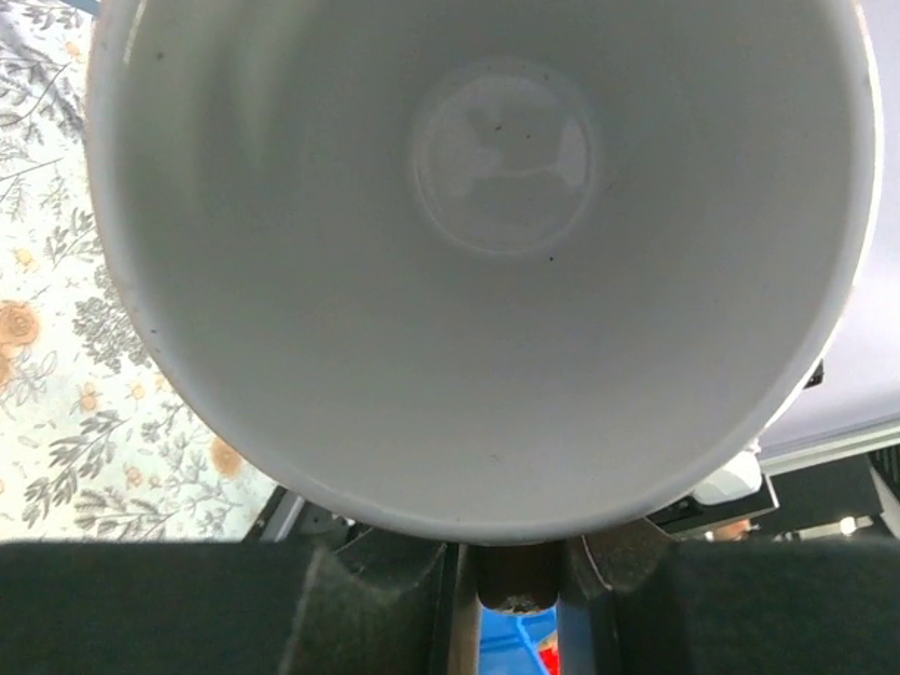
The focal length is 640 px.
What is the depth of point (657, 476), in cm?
7.7
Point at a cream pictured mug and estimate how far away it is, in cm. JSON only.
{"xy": [487, 217], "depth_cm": 10.6}
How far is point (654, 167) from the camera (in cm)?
9.4
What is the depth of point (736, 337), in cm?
8.0
